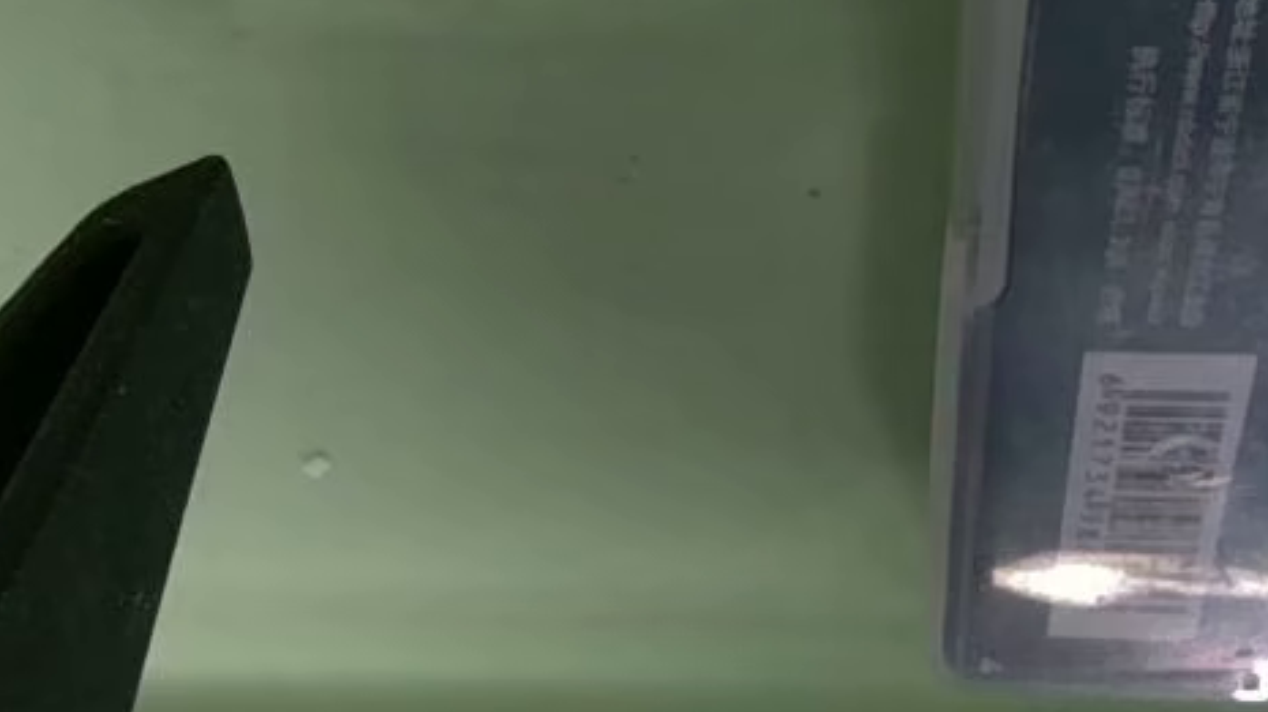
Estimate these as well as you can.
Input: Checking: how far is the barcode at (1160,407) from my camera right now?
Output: The barcode at (1160,407) has a depth from the camera of 136 mm.
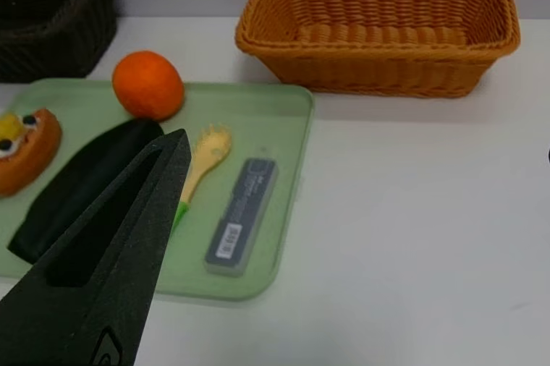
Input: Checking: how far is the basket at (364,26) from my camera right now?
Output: The basket at (364,26) has a depth from the camera of 624 mm.
